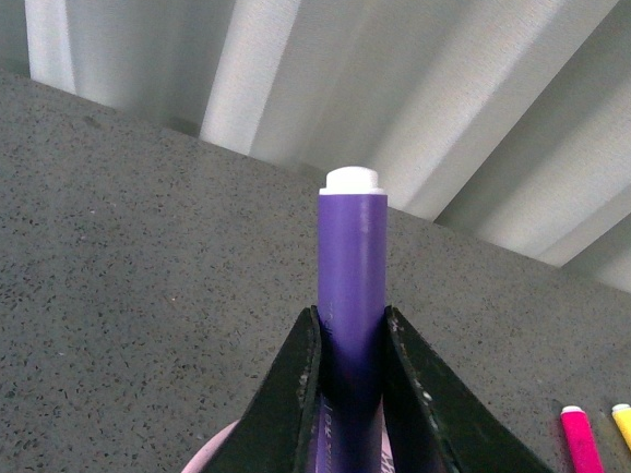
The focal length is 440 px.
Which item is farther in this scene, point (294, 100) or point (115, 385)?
point (294, 100)

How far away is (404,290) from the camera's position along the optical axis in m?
0.342

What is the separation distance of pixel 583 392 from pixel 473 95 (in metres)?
0.248

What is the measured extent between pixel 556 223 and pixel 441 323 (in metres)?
0.173

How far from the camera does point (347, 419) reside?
0.289 feet

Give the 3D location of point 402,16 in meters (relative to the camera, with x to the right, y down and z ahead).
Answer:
(0.066, -0.168, 0.332)

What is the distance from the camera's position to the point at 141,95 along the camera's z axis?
1.181 ft

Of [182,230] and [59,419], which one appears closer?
[59,419]

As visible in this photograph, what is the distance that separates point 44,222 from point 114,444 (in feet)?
0.453

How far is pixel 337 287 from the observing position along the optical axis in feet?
0.291

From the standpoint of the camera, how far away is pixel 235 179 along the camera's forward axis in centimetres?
35.2

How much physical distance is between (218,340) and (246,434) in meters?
0.193

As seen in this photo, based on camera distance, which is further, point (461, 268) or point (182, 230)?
point (461, 268)

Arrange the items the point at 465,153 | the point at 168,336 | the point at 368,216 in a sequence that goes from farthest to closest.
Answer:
the point at 465,153 > the point at 168,336 > the point at 368,216

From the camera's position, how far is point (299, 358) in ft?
0.258

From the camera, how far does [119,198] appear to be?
0.289 metres

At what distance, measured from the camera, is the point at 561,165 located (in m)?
0.388

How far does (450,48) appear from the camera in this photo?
334 mm

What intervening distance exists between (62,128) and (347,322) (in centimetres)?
31.2

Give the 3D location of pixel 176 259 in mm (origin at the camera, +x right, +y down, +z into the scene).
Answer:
(-88, 15, 274)

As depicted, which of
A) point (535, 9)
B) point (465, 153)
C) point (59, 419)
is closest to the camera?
point (59, 419)

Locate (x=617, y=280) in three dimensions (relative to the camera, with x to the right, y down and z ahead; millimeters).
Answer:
(343, 50, 499)

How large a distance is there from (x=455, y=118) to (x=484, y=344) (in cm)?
17.8
